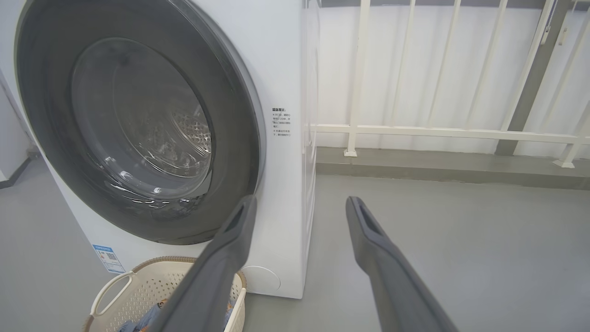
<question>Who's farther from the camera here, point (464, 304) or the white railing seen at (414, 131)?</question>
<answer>white railing seen at (414, 131)</answer>
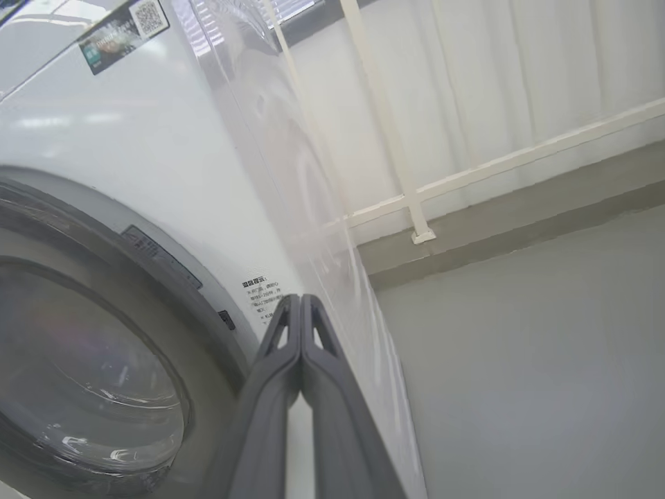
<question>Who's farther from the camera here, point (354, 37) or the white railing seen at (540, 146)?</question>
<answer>white railing seen at (540, 146)</answer>
